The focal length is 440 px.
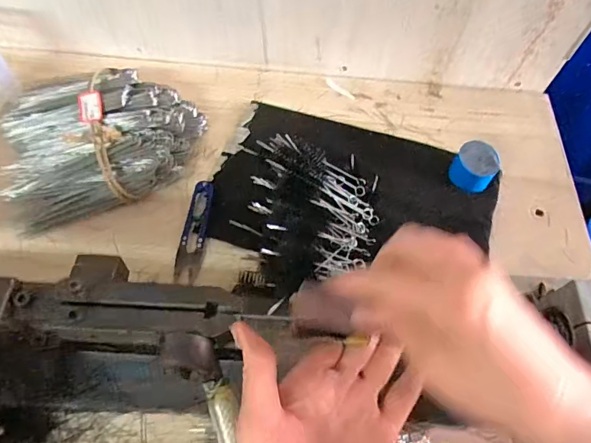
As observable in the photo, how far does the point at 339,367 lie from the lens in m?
0.28

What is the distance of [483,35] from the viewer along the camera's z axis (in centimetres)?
53.6

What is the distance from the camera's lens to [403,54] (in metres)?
0.57

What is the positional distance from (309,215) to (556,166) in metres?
0.34

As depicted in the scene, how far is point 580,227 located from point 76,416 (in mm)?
561

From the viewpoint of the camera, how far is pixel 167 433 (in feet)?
1.29

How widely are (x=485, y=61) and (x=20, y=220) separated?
58.3 centimetres

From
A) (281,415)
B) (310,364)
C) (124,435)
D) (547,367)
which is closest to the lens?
(547,367)

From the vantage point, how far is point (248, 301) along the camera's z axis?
0.40 meters

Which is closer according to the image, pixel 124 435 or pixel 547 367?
pixel 547 367

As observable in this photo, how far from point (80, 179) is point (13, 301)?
9.07 inches

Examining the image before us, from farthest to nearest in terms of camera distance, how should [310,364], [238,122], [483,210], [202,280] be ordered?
[238,122] > [483,210] > [202,280] > [310,364]

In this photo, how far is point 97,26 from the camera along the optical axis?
1.829 ft

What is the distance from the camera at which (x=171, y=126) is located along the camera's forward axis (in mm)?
519

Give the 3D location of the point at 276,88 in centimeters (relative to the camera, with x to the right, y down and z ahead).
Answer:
(-2.5, -17.5, 58.6)

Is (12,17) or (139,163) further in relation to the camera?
(12,17)

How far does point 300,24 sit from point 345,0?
0.06m

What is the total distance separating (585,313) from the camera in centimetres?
27.1

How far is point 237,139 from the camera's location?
0.54 metres

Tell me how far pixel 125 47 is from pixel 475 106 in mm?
468

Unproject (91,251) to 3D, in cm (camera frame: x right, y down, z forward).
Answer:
(-21.0, 3.1, 46.6)

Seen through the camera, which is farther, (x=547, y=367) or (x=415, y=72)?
(x=415, y=72)

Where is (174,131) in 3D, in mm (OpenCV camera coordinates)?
(-139, -104, 520)
